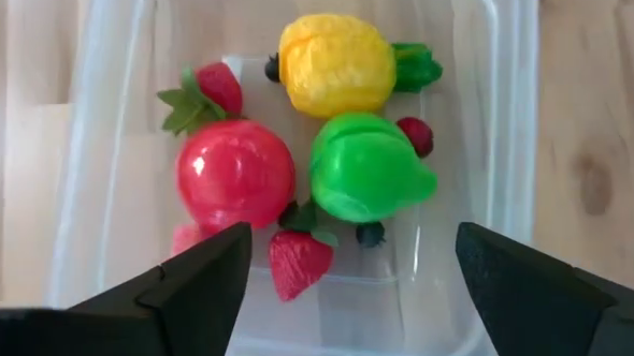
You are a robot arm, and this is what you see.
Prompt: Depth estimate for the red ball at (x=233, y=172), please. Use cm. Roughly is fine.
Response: Close to 15 centimetres.

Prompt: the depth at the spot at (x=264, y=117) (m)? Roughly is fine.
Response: The camera is 0.20 metres from the spot at (x=264, y=117).

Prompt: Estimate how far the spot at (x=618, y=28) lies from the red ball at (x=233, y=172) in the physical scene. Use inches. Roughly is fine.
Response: I get 9 inches.

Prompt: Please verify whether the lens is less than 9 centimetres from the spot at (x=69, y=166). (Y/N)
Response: N

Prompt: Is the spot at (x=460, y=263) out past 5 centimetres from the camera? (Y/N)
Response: Y

